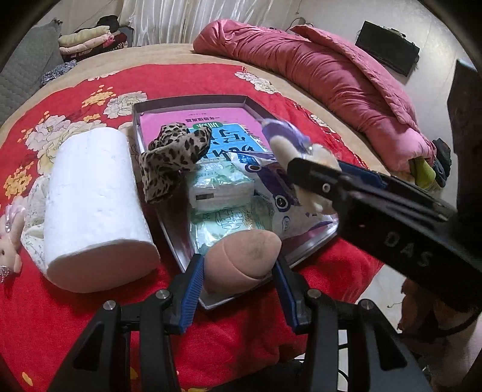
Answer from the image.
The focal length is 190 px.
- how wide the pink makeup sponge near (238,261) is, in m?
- I'd estimate 0.044 meters.
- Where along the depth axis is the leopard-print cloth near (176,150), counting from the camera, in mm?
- Looks like 103 millimeters.
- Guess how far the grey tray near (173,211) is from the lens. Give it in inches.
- 5.7 inches from the camera.
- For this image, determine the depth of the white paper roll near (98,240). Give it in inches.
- 3.0 inches.
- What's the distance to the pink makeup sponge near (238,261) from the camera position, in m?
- Depth: 0.106 meters.
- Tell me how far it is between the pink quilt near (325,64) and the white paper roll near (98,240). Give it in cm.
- approx 80.3 centimeters
